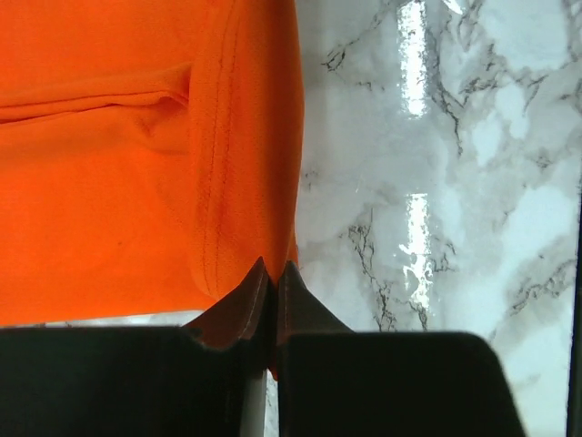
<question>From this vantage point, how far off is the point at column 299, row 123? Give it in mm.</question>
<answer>Approx. 175 mm.</answer>
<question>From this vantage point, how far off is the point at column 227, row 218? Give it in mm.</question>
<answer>Approx. 174 mm.</answer>
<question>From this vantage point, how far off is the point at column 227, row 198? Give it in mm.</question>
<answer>Approx. 173 mm.</answer>
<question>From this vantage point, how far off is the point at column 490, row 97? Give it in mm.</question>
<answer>Approx. 177 mm.</answer>
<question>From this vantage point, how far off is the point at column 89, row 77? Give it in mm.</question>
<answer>Approx. 183 mm.</answer>
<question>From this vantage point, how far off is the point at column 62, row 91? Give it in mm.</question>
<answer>Approx. 182 mm.</answer>
